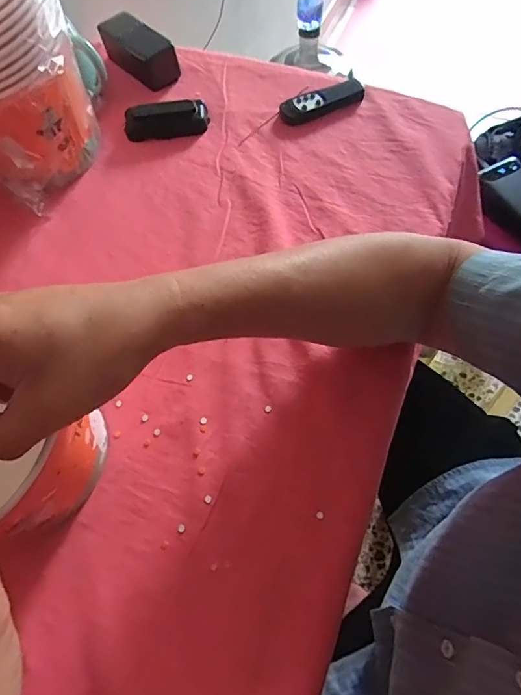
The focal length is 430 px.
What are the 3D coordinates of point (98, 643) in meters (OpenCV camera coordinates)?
(-0.118, 0.214, 0.334)

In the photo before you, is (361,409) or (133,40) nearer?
(361,409)

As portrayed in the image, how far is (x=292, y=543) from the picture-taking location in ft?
1.159

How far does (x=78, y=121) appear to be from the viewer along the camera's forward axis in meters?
0.498

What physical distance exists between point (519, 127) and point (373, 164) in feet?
1.044

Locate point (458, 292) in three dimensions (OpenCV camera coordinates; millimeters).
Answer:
(146, -41, 319)

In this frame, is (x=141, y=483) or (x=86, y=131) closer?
(x=141, y=483)

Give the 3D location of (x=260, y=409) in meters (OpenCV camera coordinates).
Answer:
(-0.001, 0.055, 0.395)

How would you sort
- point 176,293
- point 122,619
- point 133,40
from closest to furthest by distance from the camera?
point 176,293 → point 122,619 → point 133,40

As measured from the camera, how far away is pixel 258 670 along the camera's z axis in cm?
32.9

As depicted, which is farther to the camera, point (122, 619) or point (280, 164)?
point (280, 164)

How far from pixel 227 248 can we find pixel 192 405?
177 millimetres

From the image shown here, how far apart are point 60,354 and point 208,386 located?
0.202m

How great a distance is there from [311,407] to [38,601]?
0.852 ft

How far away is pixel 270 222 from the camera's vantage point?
47.1 centimetres

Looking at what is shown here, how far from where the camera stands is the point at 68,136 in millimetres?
480

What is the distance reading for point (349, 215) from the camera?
47.6cm

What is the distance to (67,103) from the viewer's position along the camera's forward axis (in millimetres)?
467

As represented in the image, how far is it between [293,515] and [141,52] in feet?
2.011

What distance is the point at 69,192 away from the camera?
1.683 ft

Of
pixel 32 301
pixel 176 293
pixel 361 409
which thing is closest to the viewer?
pixel 32 301

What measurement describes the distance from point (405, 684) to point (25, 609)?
11.76 inches

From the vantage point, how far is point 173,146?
54.0 centimetres
